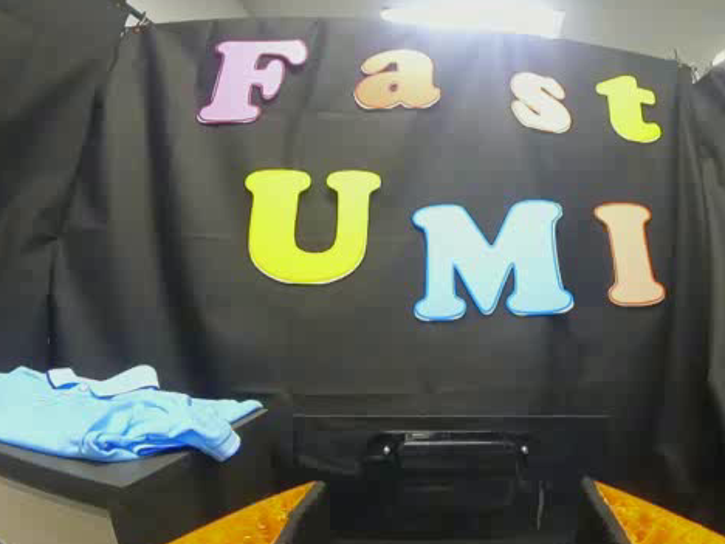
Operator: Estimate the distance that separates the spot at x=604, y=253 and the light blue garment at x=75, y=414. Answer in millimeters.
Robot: Best guess: 1133 millimeters.
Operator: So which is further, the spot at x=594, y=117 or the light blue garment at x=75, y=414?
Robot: Farther: the spot at x=594, y=117
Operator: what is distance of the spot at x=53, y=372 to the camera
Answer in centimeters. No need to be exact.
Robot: 57 centimeters from the camera.
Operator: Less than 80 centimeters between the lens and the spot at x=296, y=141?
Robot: no
